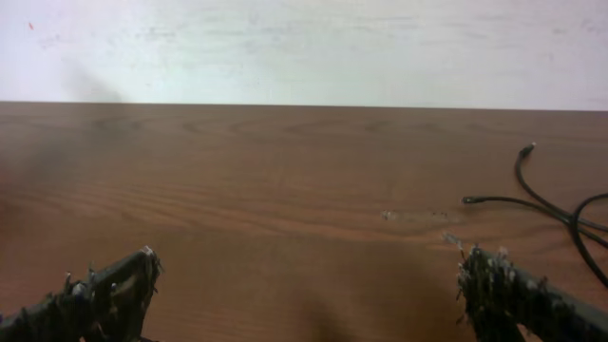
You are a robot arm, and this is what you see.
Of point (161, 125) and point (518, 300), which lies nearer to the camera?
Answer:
point (518, 300)
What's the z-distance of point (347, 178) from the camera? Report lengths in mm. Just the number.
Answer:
402
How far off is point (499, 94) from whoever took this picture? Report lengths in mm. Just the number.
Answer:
541
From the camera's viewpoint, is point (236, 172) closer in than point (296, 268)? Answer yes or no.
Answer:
No.
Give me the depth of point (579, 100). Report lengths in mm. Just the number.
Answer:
521
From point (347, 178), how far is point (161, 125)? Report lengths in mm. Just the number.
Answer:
374
